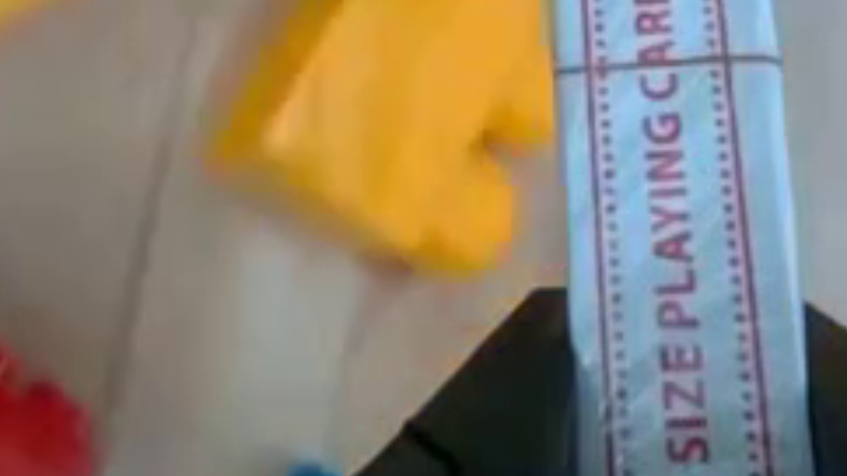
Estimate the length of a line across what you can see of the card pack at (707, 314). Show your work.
Actual size ≈ 1.8 cm
Endpoints: (567, 327), (801, 306)
Size in the image = √((801 - 567)² + (327 - 306)²) = 235 px
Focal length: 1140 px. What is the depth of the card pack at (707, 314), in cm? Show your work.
Depth = focal length · actual size / size in the image = 1140 · 1.8 / 235 = 8.7 cm
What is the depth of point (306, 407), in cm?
23.5
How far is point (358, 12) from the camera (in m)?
0.21
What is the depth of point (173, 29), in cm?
22.4
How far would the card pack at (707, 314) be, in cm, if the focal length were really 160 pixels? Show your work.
Depth = focal length · actual size / size in the image = 160 · 1.8 / 235 = 1.2 cm
